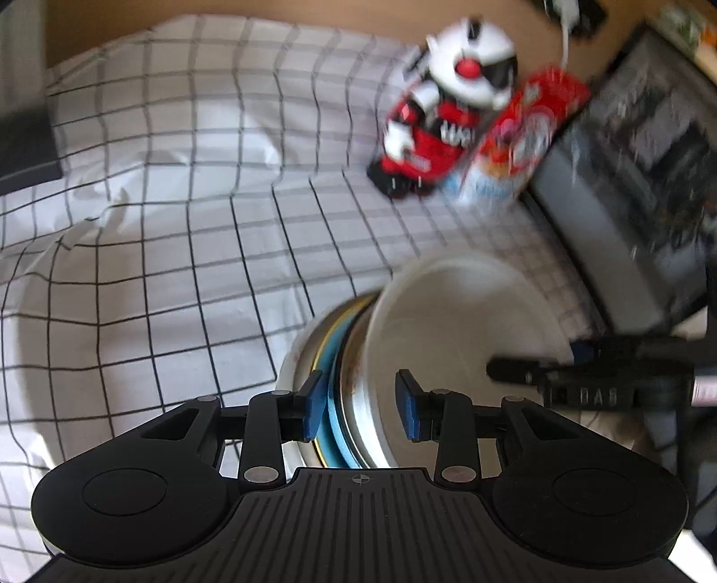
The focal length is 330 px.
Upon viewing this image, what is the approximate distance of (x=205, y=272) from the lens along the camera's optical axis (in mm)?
273

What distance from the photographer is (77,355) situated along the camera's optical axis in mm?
187

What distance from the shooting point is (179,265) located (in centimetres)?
26.7

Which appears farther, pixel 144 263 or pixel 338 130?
pixel 338 130

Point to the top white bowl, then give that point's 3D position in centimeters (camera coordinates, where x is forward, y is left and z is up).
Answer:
(462, 323), at (17.5, -5.6, -1.5)

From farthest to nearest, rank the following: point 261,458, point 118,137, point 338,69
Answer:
point 338,69 → point 118,137 → point 261,458

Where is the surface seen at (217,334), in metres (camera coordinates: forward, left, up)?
(0.250, 0.114, -0.031)

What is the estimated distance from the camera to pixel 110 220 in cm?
24.3

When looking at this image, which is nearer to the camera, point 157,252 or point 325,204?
point 157,252

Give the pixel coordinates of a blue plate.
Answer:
(335, 404)

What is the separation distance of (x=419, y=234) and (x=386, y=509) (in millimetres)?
364

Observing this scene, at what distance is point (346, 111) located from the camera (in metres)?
0.361

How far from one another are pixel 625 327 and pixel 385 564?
532 millimetres

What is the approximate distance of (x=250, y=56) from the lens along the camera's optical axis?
0.264 m

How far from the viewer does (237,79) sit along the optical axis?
27.3 cm

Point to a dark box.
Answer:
[628, 180]

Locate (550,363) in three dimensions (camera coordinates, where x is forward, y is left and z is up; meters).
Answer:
(0.170, -0.112, -0.039)

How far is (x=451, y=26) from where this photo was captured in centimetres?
29.9

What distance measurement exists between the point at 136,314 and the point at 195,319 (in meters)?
0.053

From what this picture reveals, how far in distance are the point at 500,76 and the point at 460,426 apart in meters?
0.318
